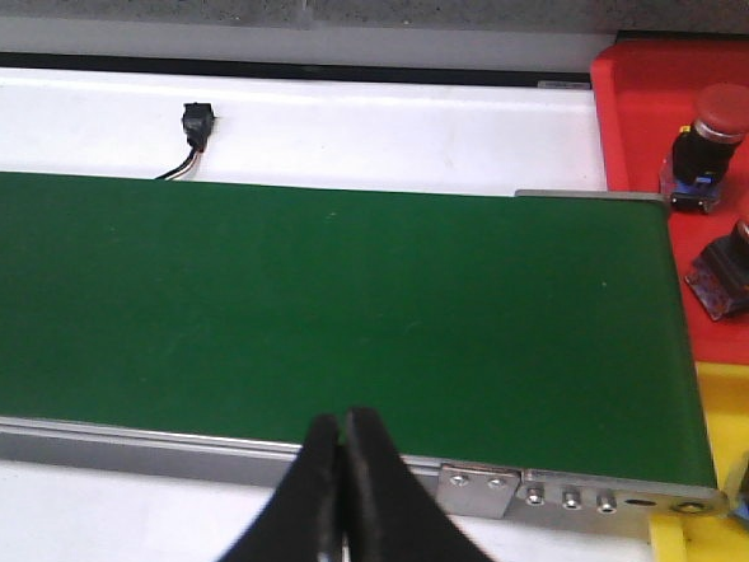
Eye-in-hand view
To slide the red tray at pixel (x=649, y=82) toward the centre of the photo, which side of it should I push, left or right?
right
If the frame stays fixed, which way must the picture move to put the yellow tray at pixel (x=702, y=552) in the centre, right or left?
left
